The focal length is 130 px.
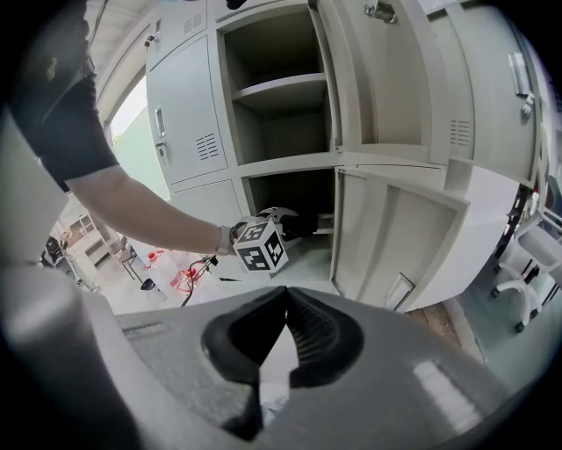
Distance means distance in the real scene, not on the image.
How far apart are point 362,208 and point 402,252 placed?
0.113 meters

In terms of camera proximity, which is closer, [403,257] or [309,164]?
[403,257]

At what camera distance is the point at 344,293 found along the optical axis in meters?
0.394

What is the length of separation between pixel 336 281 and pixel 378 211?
0.361 metres

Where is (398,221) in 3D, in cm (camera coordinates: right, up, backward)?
(18.5, 0.2, -17.3)

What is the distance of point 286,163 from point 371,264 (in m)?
0.297

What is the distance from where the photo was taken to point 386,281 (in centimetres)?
21.4

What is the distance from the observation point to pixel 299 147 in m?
0.634

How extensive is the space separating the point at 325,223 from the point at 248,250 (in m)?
0.322

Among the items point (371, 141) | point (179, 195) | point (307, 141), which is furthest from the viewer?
point (307, 141)

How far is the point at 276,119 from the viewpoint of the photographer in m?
0.578

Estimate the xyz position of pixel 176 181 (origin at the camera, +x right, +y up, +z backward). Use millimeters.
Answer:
(-367, 142, -378)

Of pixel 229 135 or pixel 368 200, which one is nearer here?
pixel 368 200

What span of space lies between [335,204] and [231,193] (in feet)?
0.971

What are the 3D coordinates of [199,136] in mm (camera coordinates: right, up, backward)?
(-231, 238, -295)

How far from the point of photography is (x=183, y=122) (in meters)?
0.276

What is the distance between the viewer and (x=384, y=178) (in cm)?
16.8

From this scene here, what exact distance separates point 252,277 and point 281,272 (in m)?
0.132

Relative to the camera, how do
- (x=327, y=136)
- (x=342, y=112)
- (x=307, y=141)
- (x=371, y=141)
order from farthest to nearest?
(x=307, y=141)
(x=327, y=136)
(x=342, y=112)
(x=371, y=141)

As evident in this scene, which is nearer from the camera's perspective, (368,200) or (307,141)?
(368,200)

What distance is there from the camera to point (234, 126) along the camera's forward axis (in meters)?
0.290

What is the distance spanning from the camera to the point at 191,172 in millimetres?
355

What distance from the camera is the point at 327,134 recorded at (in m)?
0.456
